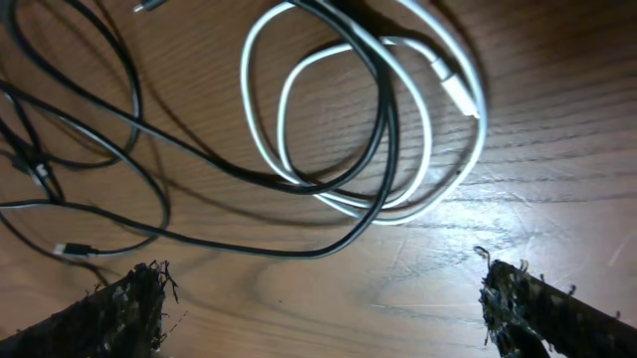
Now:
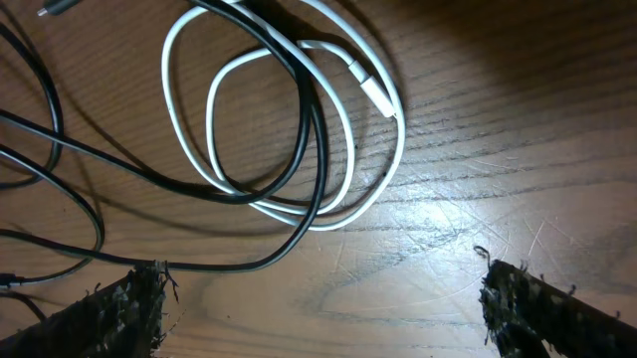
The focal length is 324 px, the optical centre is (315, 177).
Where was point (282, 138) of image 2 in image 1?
[352, 132]
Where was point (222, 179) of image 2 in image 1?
[289, 169]
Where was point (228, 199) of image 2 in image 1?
[293, 189]
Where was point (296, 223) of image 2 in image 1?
[359, 215]
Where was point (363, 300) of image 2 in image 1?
[420, 296]
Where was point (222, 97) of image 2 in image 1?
[297, 90]
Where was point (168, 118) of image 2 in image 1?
[242, 109]
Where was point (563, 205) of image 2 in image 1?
out of view
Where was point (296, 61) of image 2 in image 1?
[377, 56]
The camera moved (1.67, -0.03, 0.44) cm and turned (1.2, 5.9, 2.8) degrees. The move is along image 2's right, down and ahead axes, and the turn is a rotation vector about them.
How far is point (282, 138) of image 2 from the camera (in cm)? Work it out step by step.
In image 1: (352, 132)
Lens distortion: small
With the camera's turn undone = (352, 132) rotated by (-1.2, -5.9, -2.8) degrees = (316, 138)
Disparity in x = 316 - 282 = 34 px
Pixels from centre = 316 - 315 = 1 px
Depth = (focal length × move right - pixels from centre × move ahead) / disparity = (324 × 1.67 - 1 × 0.44) / 34 = (541.08 - 0.44) / 34 = 540.64 / 34 = 15.9 cm
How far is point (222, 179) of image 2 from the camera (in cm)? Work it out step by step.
In image 1: (289, 169)
Lens distortion: small
With the camera's turn undone = (289, 169) rotated by (-1.2, -5.9, -2.8) degrees = (255, 178)
Disparity in x = 255 - 222 = 33 px
Pixels from centre = 255 - 315 = -60 px
Depth = (focal length × move right - pixels from centre × move ahead) / disparity = (324 × 1.67 - (-60) × 0.44) / 33 = (541.08 - (-26.4)) / 33 = 567.48 / 33 = 17.2 cm
